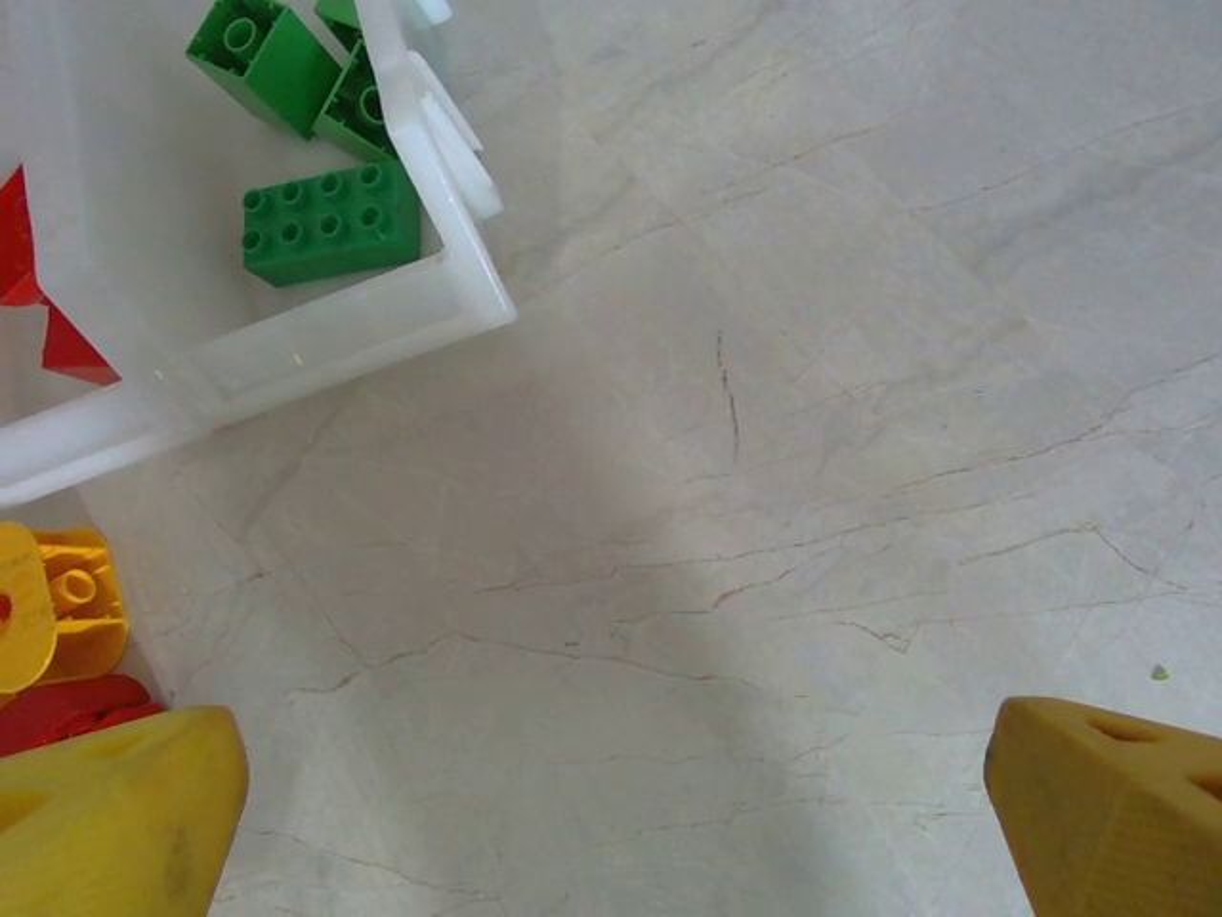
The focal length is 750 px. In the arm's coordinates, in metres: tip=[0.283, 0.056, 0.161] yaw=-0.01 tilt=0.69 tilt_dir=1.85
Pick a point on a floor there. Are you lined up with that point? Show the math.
Floor there: pixel (638, 602)
Spot straight below the gripper: (720, 664)
Gap right in the image ≈ -0.026 m
Gap up in the image ≈ 0.020 m
Image right, in the arm's axes = (cos(yaw), sin(yaw)) = (cos(-0.01), sin(-0.01)) = (1.000, -0.010)
Image up, in the arm's axes = (-sin(yaw), cos(yaw)) = (0.010, 1.000)
Move = gap right × image right + gap up × image up = -0.026 × (1.000, -0.010) + 0.020 × (0.010, 1.000) = (-0.026, 0.020) m
New position = tip + move = (0.283, 0.056) + (-0.026, 0.020) = (0.257, 0.076) m
Length of the move = √((-0.026)² + 0.020²) = 0.033 m
Lined up (within 0.02 m)? 0.033 ≥ 0.02, so no
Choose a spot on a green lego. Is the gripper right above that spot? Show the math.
Green lego: pixel (350, 220)
Spot straight below the gripper: (720, 664)
Gap right in the image ≈ -0.125 m
Gap up in the image ≈ 0.156 m
Image right, in the arm's axes = (cos(yaw), sin(yaw)) = (cos(-0.01), sin(-0.01)) = (1.000, -0.010)
Image up, in the arm's axes = (-sin(yaw), cos(yaw)) = (0.010, 1.000)
Move = gap right × image right + gap up × image up = -0.125 × (1.000, -0.010) + 0.156 × (0.010, 1.000) = (-0.123, 0.157) m
New position = tip + move = (0.283, 0.056) + (-0.123, 0.157) = (0.160, 0.213) m
Length of the move = √((-0.123)² + 0.157²) = 0.199 m
Lined up (within 0.02 m)? 0.199 ≥ 0.02, so no
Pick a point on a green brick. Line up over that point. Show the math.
Green brick: pixel (350, 123)
Spot straight below the gripper: (720, 664)
Gap right in the image ≈ -0.124 m
Gap up in the image ≈ 0.192 m
Image right, in the arm's axes = (cos(yaw), sin(yaw)) = (cos(-0.01), sin(-0.01)) = (1.000, -0.010)
Image up, in the arm's axes = (-sin(yaw), cos(yaw)) = (0.010, 1.000)
Move = gap right × image right + gap up × image up = -0.124 × (1.000, -0.010) + 0.192 × (0.010, 1.000) = (-0.122, 0.193) m
New position = tip + move = (0.283, 0.056) + (-0.122, 0.193) = (0.161, 0.249) m
Length of the move = √((-0.122)² + 0.193²) = 0.228 m
Lined up before the move (within 0.02 m)? 0.228 ≥ 0.02, so no
